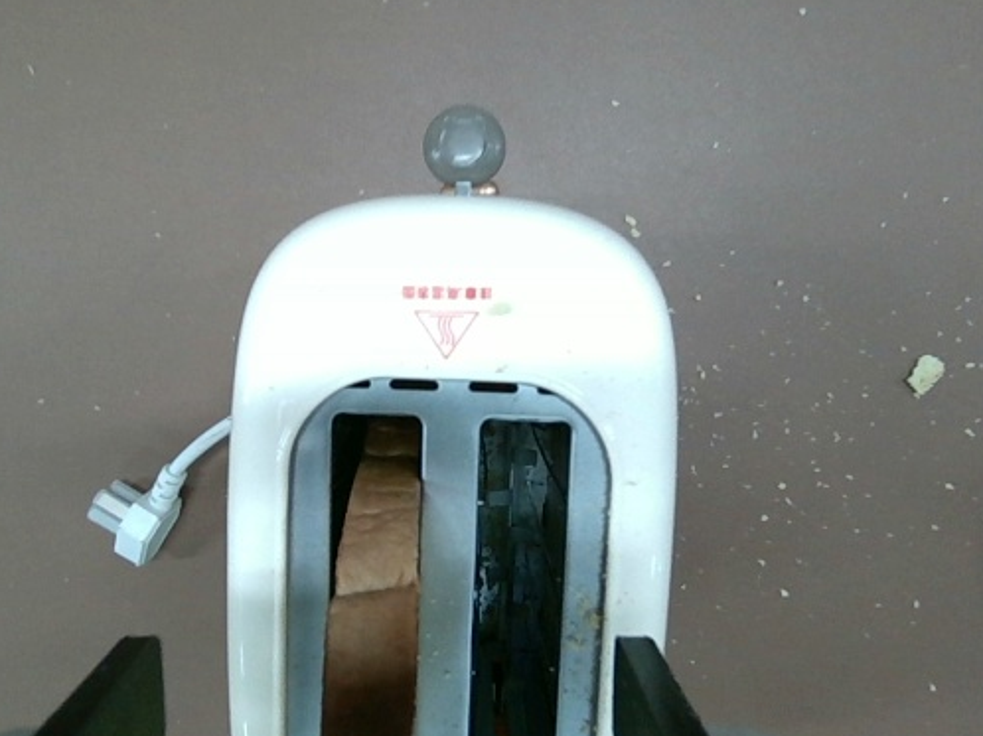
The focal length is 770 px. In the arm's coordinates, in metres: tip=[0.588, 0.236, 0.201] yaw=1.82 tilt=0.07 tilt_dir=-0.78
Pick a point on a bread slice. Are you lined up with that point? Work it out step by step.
Bread slice: pixel (374, 671)
Where the gripper would land: (390, 652)
Error right in the picture ≈ -0.002 m
Error up in the picture ≈ 0.000 m
Picture right, in the arm's axes = (cos(yaw), sin(yaw)) = (cos(1.82), sin(1.82)) = (-0.247, 0.969)
Picture up, in the arm's axes = (-sin(yaw), cos(yaw)) = (-0.969, -0.247)
Move = error right * picture right + error up * picture up = -0.002 * (-0.247, 0.969) + 0.000 * (-0.969, -0.247) = (0.000, -0.002) m
New position = tip + move = (0.588, 0.236) + (0.000, -0.002) = (0.588, 0.234) m
Distance to move = sqrt(0.000^2 + (-0.002)^2) = 0.002 m
Lined up (within 0.02 m)? 0.002 < 0.02, so yes
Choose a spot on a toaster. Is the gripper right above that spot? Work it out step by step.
Toaster: pixel (453, 336)
Where the gripper would land: (390, 652)
Error right in the picture ≈ 0.013 m
Error up in the picture ≈ 0.064 m
Picture right, in the arm's axes = (cos(yaw), sin(yaw)) = (cos(1.82), sin(1.82)) = (-0.247, 0.969)
Picture up, in the arm's axes = (-sin(yaw), cos(yaw)) = (-0.969, -0.247)
Move = error right * picture right + error up * picture up = 0.013 * (-0.247, 0.969) + 0.064 * (-0.969, -0.247) = (-0.065, -0.003) m
New position = tip + move = (0.588, 0.236) + (-0.065, -0.003) = (0.523, 0.233) m
Distance to move = sqrt((-0.065)^2 + (-0.003)^2) = 0.065 m
Lined up (within 0.02 m)? 0.065 >= 0.02, so no
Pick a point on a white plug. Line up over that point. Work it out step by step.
White plug: pixel (139, 514)
Where the gripper would land: (390, 652)
Error right in the picture ≈ -0.139 m
Error up in the picture ≈ -0.027 m, after correcting for the viewing angle (in raw pixels, the point is above the landing spot)
Picture right, in the arm's axes = (cos(yaw), sin(yaw)) = (cos(1.82), sin(1.82)) = (-0.247, 0.969)
Picture up, in the arm's axes = (-sin(yaw), cos(yaw)) = (-0.969, -0.247)
Move = error right * picture right + error up * picture up = -0.139 * (-0.247, 0.969) + (-0.027) * (-0.969, -0.247) = (0.060, -0.128) m
New position = tip + move = (0.588, 0.236) + (0.060, -0.128) = (0.648, 0.108) m
Distance to move = sqrt(0.060^2 + (-0.128)^2) = 0.141 m
Lined up before the move (within 0.02 m)? 0.141 >= 0.02, so no
